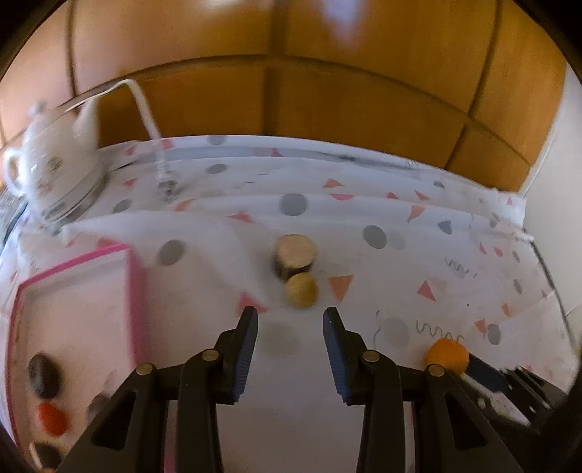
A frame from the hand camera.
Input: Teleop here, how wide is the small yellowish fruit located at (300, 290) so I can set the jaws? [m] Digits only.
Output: 0.025
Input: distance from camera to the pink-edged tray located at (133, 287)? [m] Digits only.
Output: 0.145
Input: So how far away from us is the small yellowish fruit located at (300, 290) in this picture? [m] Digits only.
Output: 0.157
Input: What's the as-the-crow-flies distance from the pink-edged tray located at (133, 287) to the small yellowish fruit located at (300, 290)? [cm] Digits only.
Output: 13.2
